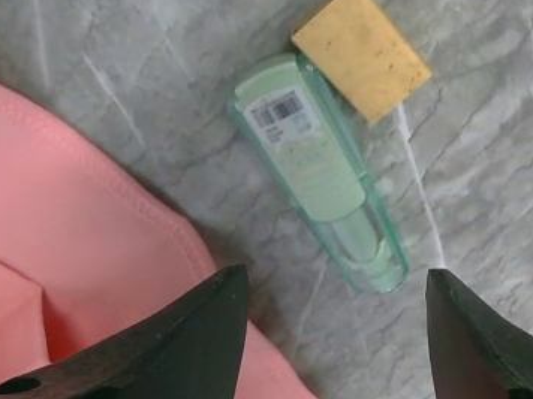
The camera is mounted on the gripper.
The span of the tan eraser along its longest direction is 0.031 meters.
The tan eraser has a width of 0.022 meters.
From the lens, the tan eraser is about 0.150 meters away.
